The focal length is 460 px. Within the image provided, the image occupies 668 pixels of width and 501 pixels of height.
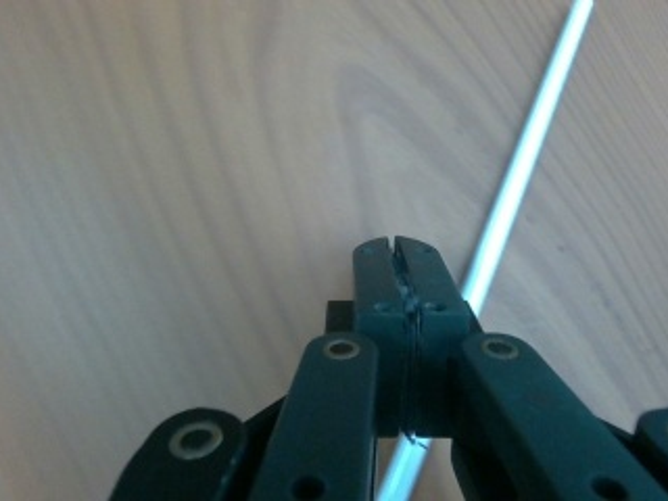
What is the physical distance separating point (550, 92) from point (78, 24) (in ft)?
0.437

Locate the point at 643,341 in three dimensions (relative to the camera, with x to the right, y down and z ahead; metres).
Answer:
(0.080, 0.023, 0.113)

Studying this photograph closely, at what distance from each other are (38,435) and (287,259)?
7.6cm

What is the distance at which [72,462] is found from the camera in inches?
4.52

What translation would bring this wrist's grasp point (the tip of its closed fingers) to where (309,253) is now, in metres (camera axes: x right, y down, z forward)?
(-0.020, -0.006, 0.007)

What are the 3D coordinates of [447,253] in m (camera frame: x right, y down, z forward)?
(0.030, 0.001, 0.117)

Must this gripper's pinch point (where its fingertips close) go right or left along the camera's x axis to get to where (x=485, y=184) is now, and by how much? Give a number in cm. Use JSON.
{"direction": "right", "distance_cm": 2.7}

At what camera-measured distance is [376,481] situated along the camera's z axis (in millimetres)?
108

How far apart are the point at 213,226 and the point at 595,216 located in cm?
10.1

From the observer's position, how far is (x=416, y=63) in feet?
0.409

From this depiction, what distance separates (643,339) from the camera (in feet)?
0.371

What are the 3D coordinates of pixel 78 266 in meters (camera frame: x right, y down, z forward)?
(-0.067, 0.004, 0.121)

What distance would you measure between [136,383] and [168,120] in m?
0.070

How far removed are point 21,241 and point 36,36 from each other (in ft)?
0.190

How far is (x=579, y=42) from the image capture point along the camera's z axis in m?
0.124

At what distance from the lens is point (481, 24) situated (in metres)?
0.126

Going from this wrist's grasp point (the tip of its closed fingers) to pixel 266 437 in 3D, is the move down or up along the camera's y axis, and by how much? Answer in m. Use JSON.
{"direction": "down", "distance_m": 0.019}

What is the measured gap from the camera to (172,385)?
116 mm

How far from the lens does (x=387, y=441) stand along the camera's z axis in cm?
11.0

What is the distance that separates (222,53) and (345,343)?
9.4 cm

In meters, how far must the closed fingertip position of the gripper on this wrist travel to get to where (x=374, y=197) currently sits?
0.022

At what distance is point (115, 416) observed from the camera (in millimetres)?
116
